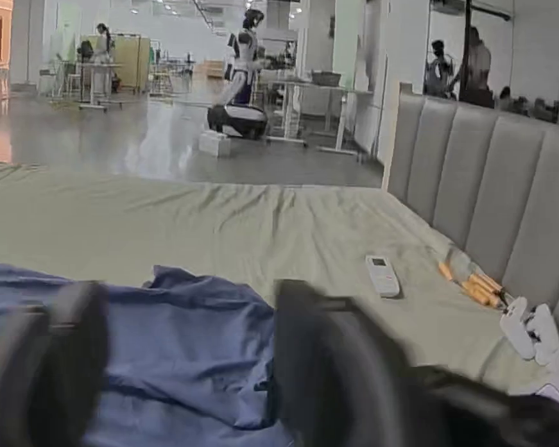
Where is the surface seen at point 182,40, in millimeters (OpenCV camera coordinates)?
(-1875, -3673, 6473)

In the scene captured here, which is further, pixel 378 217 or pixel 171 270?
pixel 378 217

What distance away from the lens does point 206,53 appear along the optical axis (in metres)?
6.626

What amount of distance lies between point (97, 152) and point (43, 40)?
446.3 centimetres

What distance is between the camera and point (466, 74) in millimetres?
1377

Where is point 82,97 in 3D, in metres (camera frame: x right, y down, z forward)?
(-3.421, -2.117, 5.416)

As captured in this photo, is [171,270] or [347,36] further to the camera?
[347,36]

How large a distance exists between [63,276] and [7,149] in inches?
126.71

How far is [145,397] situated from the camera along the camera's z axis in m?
0.411

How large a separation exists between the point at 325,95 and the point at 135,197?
15.937 feet

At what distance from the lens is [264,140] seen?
423.4cm

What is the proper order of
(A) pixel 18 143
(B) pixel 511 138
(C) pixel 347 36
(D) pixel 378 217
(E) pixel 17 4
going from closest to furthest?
(B) pixel 511 138 → (D) pixel 378 217 → (A) pixel 18 143 → (C) pixel 347 36 → (E) pixel 17 4

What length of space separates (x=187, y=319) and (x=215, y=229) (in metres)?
0.363

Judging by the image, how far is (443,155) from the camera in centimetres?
94.9

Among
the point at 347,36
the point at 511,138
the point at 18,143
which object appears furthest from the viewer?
the point at 347,36

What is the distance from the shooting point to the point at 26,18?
5.035 meters

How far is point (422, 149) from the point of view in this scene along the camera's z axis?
1.056 meters

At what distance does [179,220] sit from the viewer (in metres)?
0.885

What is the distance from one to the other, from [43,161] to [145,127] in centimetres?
183.5

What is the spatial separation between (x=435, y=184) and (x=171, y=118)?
180.99 inches

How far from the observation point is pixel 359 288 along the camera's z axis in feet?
2.368

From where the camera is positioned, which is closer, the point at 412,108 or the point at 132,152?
the point at 412,108

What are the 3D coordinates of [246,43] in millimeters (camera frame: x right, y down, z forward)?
(-323, -2068, 3846)
